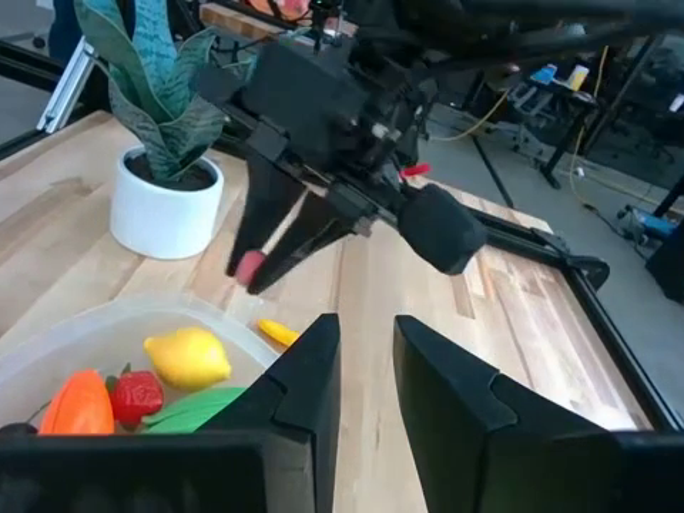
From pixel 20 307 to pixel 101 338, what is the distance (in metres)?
0.086

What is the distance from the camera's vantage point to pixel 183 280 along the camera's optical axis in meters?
0.421

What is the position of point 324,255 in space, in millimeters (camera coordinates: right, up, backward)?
(-21, 1, -532)

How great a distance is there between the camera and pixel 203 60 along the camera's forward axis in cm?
35.3

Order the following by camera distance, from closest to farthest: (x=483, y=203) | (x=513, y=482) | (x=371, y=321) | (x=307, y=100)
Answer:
(x=513, y=482), (x=307, y=100), (x=371, y=321), (x=483, y=203)

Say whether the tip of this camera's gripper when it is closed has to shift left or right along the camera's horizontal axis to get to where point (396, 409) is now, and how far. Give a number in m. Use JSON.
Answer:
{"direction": "right", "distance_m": 0.036}

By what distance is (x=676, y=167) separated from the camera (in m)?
4.419

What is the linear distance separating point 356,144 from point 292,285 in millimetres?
262

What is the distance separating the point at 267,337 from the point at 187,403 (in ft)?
0.420

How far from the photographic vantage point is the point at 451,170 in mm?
3537

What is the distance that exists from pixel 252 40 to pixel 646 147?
435.2cm

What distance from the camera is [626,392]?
51.3 centimetres

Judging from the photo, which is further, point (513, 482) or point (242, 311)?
point (242, 311)

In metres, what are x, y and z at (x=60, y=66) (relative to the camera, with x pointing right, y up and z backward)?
(-0.399, 0.270, -0.646)

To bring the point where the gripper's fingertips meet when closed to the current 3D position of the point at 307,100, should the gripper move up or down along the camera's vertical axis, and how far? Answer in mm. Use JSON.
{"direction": "up", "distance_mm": 90}

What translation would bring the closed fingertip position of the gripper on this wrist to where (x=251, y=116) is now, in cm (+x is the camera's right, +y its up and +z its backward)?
(-5.5, 9.0, -12.7)

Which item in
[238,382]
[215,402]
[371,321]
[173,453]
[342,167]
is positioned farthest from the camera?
[371,321]

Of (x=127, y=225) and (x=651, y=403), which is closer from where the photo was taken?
(x=127, y=225)

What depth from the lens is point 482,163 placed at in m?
4.007

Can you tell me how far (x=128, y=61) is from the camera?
34.3 cm

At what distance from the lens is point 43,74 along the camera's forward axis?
629 millimetres

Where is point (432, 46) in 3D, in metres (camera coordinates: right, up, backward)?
(0.041, 0.096, -0.213)

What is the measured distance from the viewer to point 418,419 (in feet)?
0.302

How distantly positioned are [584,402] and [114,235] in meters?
0.492

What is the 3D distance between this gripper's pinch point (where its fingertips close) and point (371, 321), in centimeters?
35.9

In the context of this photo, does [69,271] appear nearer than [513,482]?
No

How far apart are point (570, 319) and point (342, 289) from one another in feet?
1.040
